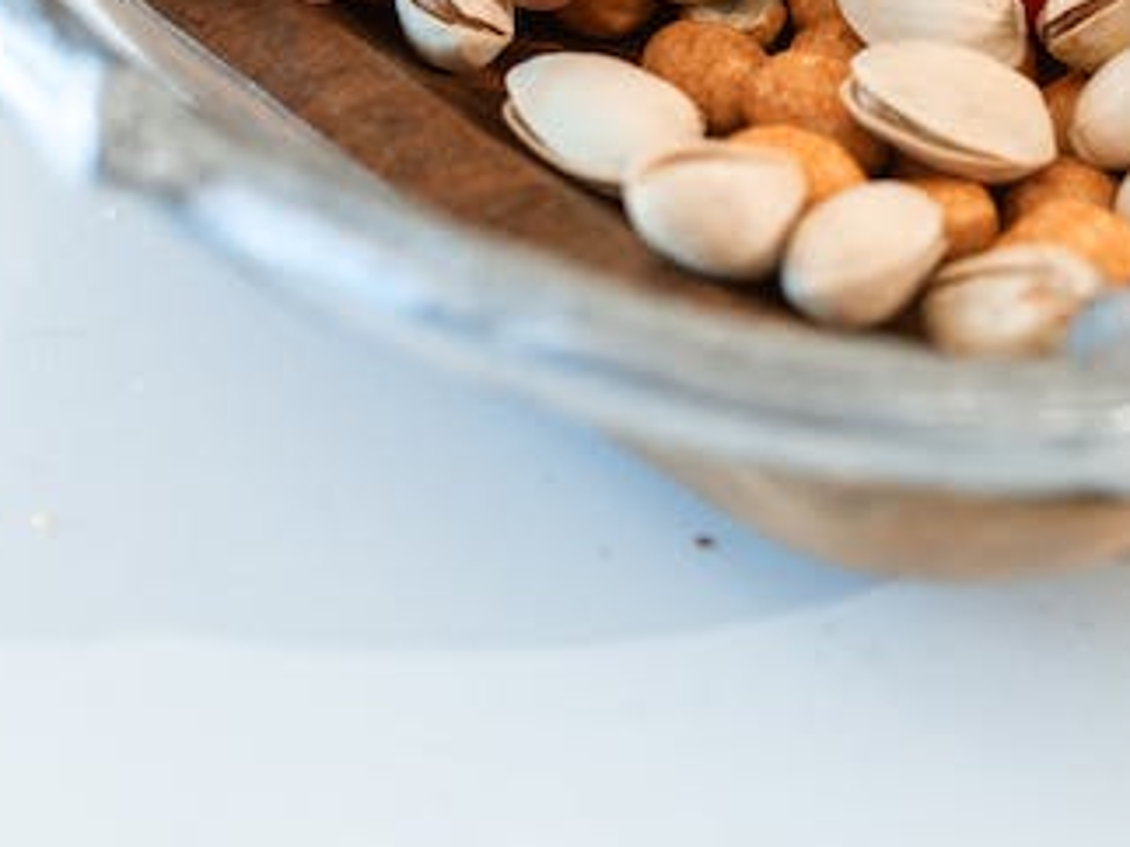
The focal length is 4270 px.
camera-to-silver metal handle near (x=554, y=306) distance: 374 millimeters
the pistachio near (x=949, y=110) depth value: 430 millimeters
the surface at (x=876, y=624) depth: 432 millimeters
